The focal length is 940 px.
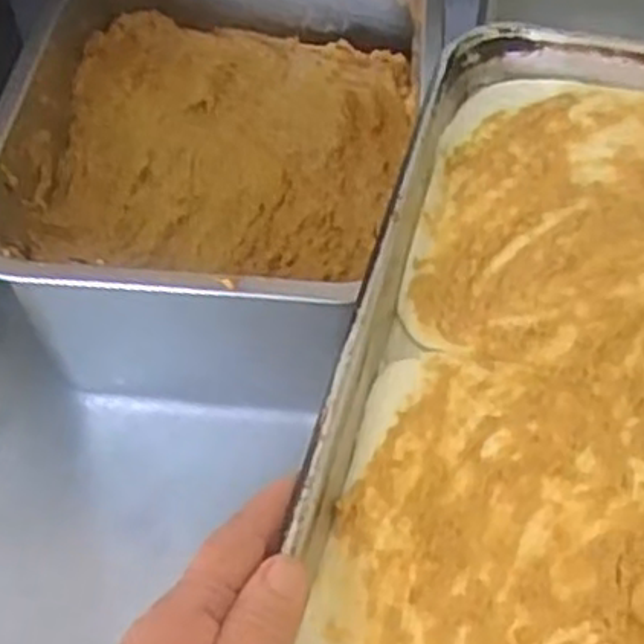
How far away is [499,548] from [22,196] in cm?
37.3

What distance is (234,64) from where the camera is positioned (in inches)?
27.82

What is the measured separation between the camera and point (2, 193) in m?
0.55

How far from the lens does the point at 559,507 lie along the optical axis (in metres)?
0.36

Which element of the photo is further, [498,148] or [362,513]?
[498,148]

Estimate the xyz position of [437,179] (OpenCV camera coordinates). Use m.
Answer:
(0.056, -0.070, 0.467)

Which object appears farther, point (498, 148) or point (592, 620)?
point (498, 148)

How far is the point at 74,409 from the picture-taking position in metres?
0.62

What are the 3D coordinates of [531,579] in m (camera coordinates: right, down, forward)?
(0.077, 0.094, 0.344)

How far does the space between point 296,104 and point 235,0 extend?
5.07 inches

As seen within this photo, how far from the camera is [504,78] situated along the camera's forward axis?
0.52m

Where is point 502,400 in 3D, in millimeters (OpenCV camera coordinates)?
(74, 32, 388)

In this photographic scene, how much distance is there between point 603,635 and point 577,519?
4.4cm

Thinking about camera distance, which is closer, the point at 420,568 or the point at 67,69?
the point at 420,568

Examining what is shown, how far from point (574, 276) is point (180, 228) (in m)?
0.30

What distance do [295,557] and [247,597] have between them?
0.079 ft

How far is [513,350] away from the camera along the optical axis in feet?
1.31

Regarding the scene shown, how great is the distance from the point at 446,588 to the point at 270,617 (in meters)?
0.07

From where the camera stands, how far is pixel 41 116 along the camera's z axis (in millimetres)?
601

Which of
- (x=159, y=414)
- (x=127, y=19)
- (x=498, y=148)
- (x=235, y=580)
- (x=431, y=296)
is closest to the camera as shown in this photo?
(x=235, y=580)

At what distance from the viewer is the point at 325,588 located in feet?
1.13

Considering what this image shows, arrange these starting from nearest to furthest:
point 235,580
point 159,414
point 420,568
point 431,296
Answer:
point 235,580 → point 420,568 → point 431,296 → point 159,414

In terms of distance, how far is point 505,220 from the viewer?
44.6 cm
